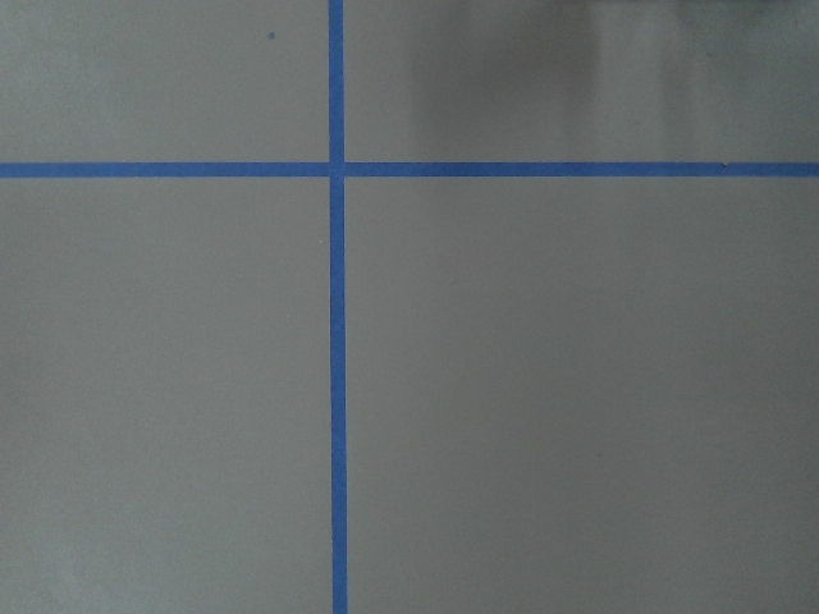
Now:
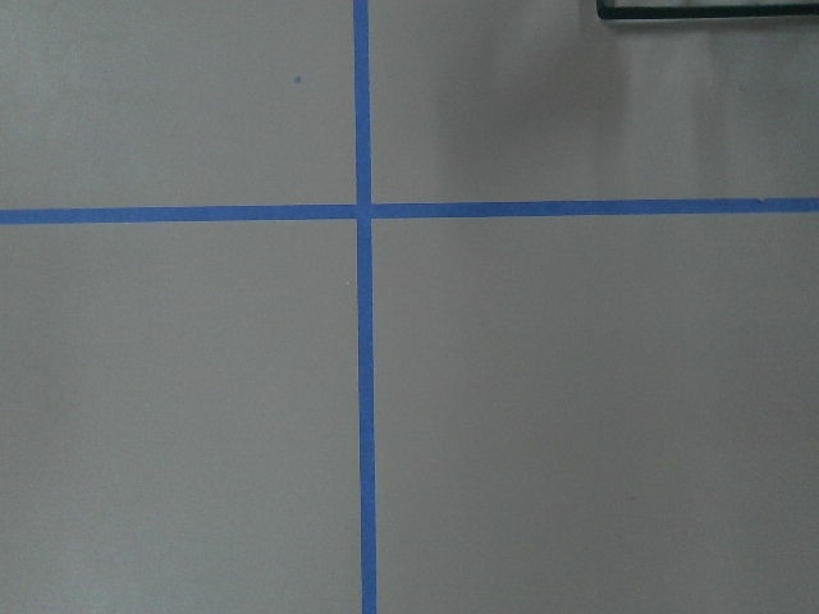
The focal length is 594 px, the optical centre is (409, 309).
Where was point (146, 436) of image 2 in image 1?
[116, 392]
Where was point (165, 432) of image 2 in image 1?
[136, 389]
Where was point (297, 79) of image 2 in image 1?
[270, 36]
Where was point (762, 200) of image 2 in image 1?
[726, 164]
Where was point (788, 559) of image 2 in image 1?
[747, 512]
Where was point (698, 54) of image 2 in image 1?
[667, 19]
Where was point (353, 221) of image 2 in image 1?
[326, 180]
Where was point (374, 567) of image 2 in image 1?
[345, 521]
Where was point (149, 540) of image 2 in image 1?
[119, 496]
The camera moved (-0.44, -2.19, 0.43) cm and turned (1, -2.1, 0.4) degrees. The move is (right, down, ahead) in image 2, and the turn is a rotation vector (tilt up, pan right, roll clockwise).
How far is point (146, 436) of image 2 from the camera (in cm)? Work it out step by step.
Same point in image 1: (116, 392)
Lens distortion: small
Without the rotation = (116, 392) rotated by (-1, 2.1, -0.4) degrees = (142, 403)
Shift in y = 403 - 436 = -33 px
Pixels from centre = 403 - 309 = 94 px
Depth = (focal length * move down - pixels from centre * move ahead) / shift = (594 * (-2.19) - 94 * 0.43) / (-33) = (-1300.86 - 40.42) / (-33) = -1341.28 / (-33) = 40.6 cm
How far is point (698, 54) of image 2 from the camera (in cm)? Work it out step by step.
Same point in image 1: (667, 19)
Lens distortion: small
Without the rotation = (667, 19) rotated by (-1, 2.1, -0.4) degrees = (689, 25)
Shift in y = 25 - 54 = -29 px
Pixels from centre = 25 - 309 = -284 px
Depth = (focal length * move down - pixels from centre * move ahead) / shift = (594 * (-2.19) - (-284) * 0.43) / (-29) = (-1300.86 - (-122.12)) / (-29) = -1178.74 / (-29) = 40.6 cm
